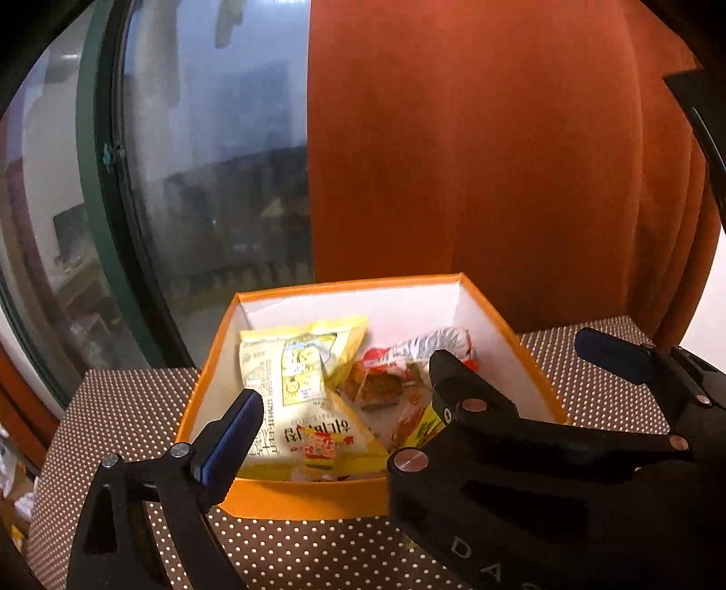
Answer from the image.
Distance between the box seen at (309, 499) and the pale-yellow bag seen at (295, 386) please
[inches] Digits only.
3.8
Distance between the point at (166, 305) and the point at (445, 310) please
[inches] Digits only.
22.8
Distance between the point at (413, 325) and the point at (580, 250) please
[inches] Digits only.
11.9
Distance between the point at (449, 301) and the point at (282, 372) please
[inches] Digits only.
9.0
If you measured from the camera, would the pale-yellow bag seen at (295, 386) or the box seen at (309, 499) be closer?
box
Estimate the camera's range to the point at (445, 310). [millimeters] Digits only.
361
